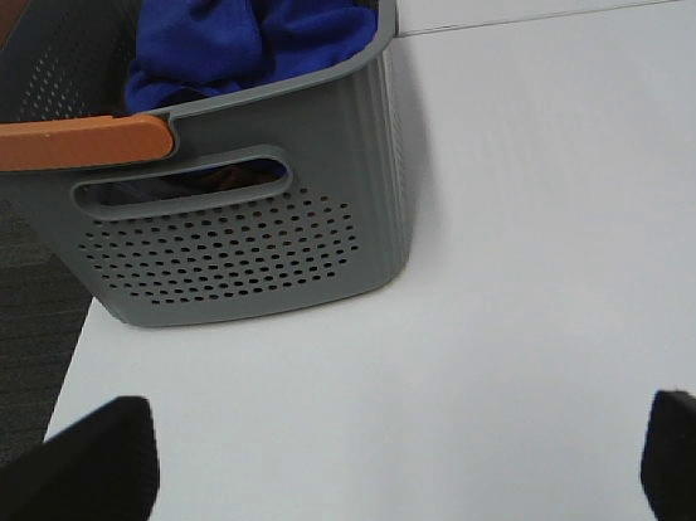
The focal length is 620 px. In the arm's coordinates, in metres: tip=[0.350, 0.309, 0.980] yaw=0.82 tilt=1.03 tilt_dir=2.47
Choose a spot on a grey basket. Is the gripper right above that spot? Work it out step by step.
Grey basket: pixel (253, 240)
Spot straight below the gripper: below the picture
Error right in the picture ≈ -0.110 m
Error up in the picture ≈ 0.208 m
Picture right, in the arm's axes = (cos(yaw), sin(yaw)) = (cos(0.82), sin(0.82)) = (0.682, 0.731)
Picture up, in the arm's axes = (-sin(yaw), cos(yaw)) = (-0.731, 0.682)
Move = error right × picture right + error up × picture up = -0.110 × (0.682, 0.731) + 0.208 × (-0.731, 0.682) = (-0.227, 0.061) m
Goal = tip + move = (0.350, 0.309) + (-0.227, 0.061) = (0.123, 0.370) m
Length of the move = √((-0.227)² + 0.061²) = 0.235 m
Lined up (within 0.02 m)? 0.235 ≥ 0.02, so no
